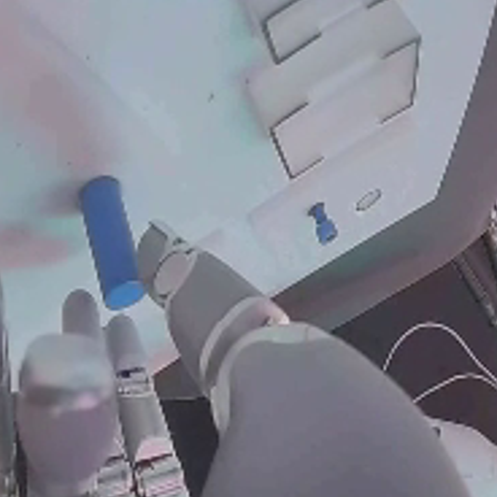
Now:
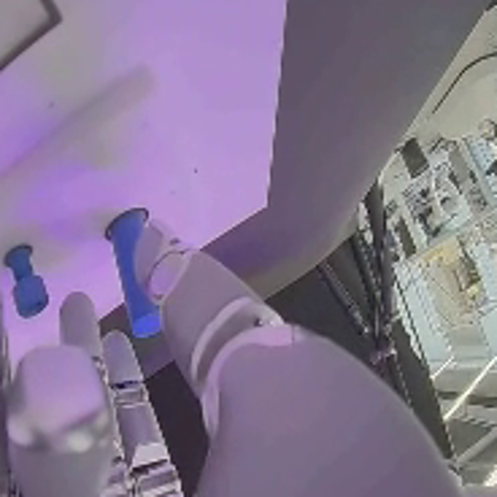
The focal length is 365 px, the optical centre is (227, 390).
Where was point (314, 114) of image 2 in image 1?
[472, 138]
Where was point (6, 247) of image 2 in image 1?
[307, 204]
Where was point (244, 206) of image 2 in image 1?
[419, 200]
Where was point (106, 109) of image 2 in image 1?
[379, 136]
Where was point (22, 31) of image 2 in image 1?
[389, 108]
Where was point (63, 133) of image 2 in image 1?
[359, 146]
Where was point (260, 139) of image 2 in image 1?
[439, 154]
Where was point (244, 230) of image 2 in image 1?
[412, 220]
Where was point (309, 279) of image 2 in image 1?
[445, 273]
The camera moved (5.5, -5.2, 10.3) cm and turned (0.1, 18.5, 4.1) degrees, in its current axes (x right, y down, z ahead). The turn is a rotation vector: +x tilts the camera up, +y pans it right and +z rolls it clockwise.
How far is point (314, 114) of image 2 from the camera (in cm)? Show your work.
In image 1: (472, 138)
Lens distortion: too large to triangulate
Depth by eye ≈ 17.5 cm
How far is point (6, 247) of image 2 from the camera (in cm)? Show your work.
In image 1: (307, 204)
Lens distortion: too large to triangulate
Depth by eye ≈ 11.8 cm
